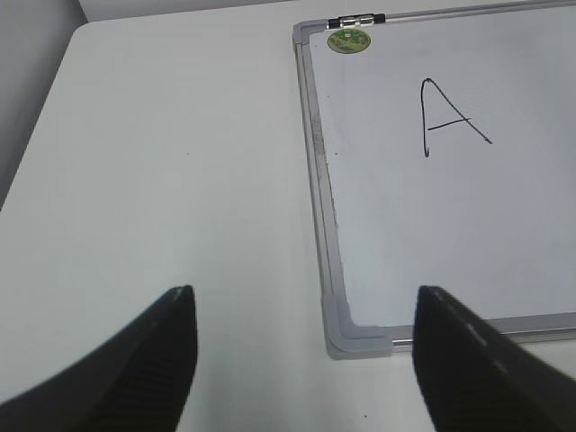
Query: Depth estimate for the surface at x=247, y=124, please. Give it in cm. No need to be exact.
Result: I'd estimate 50cm.
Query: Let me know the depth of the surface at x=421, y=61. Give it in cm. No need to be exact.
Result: Roughly 55cm from the viewpoint.
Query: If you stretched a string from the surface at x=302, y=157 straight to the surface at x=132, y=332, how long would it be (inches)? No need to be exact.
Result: approx 15in
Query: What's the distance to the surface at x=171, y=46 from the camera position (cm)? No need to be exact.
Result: About 62cm.
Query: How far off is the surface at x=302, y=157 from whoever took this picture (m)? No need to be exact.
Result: Somewhere near 0.46m.
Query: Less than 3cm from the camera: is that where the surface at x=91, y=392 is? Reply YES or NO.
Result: NO
